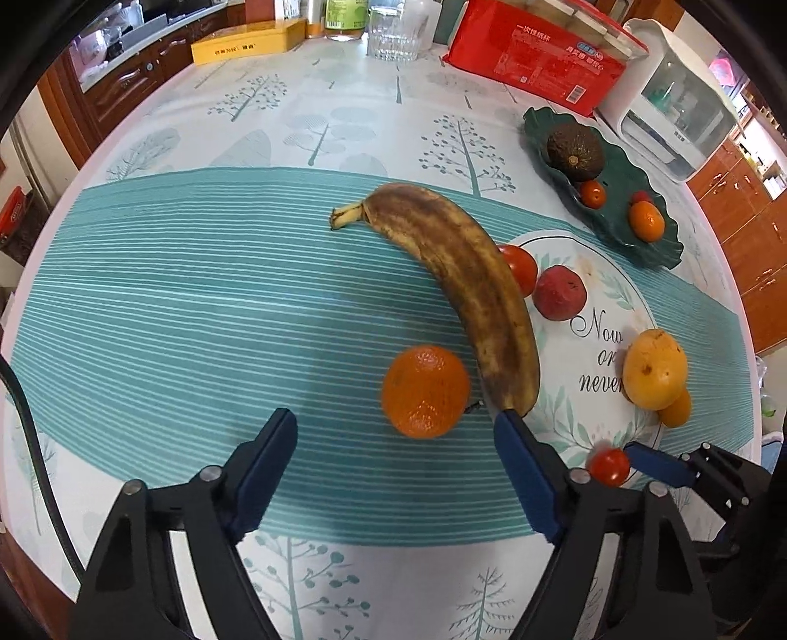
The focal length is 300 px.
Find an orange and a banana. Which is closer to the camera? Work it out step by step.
Orange: pixel (424, 394), depth ~ 11.6 cm
Banana: pixel (413, 216), depth ~ 13.8 cm
Comparison: 11.6 < 13.8
Answer: orange
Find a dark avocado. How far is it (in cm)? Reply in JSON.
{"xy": [575, 149], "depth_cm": 19.2}
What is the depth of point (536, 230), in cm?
20.6
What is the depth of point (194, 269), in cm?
15.3
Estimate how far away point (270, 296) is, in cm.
15.5
